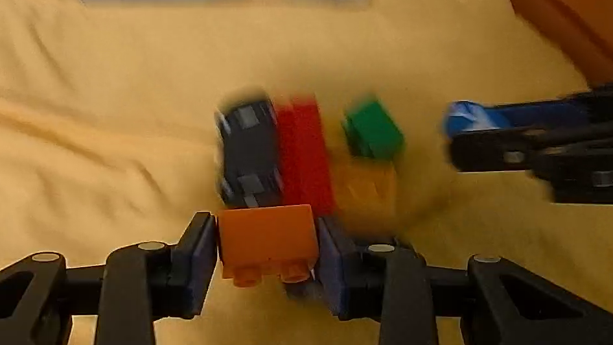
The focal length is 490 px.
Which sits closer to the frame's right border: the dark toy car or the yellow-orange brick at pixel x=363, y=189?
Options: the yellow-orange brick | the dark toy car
the yellow-orange brick
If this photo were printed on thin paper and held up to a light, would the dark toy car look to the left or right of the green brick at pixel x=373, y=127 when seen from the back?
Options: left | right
right
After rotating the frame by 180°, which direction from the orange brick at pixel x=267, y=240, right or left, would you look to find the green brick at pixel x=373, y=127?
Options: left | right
left
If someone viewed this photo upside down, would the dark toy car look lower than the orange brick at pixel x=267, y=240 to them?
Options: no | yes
yes
